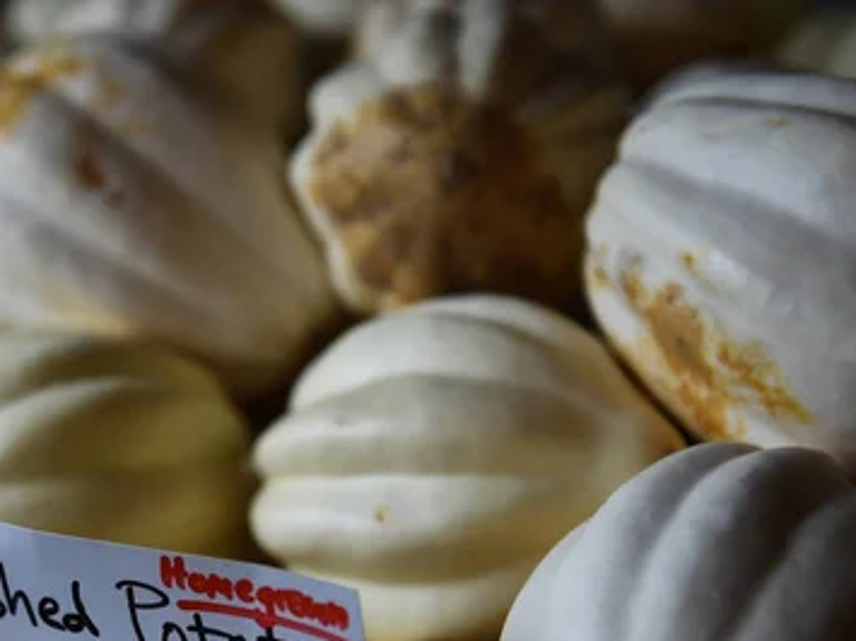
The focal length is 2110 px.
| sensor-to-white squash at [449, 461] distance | 55.5 centimetres |
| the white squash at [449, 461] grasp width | 10.5 centimetres |
